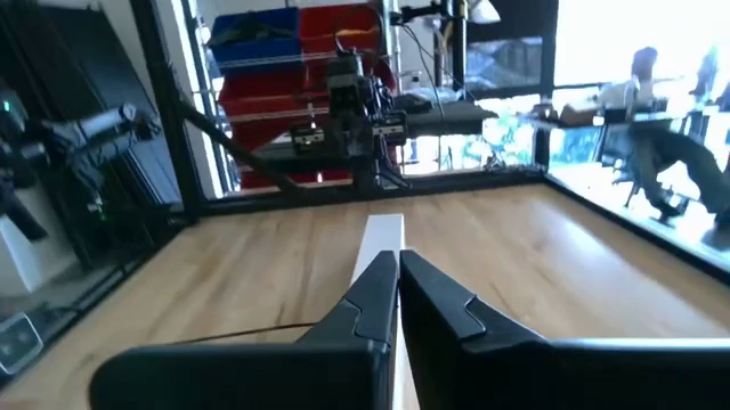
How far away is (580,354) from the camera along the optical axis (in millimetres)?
35

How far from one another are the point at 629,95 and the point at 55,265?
3.08m

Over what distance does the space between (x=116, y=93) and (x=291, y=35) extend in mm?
1092

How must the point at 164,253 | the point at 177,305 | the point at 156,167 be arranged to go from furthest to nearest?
the point at 156,167
the point at 164,253
the point at 177,305

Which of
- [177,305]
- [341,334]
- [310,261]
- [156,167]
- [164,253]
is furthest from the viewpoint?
[156,167]

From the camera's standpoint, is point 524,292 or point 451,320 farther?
point 524,292

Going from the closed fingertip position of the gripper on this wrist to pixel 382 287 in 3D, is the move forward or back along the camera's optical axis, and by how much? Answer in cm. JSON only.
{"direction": "back", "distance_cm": 3.1}

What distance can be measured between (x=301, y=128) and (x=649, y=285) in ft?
1.63

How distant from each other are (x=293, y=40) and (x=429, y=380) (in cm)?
176.3

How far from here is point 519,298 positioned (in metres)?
0.39

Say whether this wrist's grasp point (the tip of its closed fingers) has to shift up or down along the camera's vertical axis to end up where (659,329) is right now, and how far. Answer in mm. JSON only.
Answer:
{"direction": "down", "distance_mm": 93}

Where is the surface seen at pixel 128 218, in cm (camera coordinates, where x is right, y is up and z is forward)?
(-47.1, -2.4, 72.9)

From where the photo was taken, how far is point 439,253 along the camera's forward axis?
501 millimetres

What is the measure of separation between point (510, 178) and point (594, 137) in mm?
1996

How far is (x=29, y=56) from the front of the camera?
1.61m

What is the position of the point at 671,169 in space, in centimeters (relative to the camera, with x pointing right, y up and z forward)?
(165.6, 20.1, 197.1)

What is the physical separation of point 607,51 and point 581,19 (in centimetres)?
30.5

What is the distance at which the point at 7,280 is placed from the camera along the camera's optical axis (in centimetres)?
187.7

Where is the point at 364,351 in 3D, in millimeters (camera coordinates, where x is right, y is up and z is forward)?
(0, -14, 35)

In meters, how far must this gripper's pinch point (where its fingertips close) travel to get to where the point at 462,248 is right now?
0.42

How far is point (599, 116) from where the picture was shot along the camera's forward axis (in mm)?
1888

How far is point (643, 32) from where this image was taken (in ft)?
8.01

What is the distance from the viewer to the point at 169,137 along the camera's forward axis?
675 mm

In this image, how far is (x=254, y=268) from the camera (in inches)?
20.09

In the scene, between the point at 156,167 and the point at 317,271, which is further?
the point at 156,167

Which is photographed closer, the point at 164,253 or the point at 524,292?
the point at 524,292

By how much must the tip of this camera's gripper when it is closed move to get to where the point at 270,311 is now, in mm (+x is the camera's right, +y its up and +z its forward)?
(-115, -99, 302)
